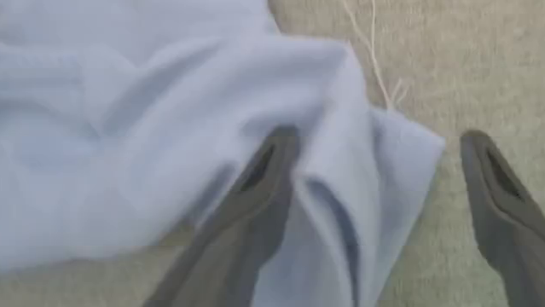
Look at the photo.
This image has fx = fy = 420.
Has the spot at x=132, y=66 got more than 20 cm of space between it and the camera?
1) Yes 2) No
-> 2
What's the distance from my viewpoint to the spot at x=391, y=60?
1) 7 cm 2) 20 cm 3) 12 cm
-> 3
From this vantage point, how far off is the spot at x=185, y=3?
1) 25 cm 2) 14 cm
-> 2
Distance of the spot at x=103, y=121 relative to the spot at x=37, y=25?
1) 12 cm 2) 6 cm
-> 2
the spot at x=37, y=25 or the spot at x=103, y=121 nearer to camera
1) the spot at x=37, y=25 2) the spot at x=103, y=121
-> 2
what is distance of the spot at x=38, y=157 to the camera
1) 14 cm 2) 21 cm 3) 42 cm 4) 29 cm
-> 1
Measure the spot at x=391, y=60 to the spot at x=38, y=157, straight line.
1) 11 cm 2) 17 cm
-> 1
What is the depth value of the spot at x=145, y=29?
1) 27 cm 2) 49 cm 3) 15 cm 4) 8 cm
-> 3
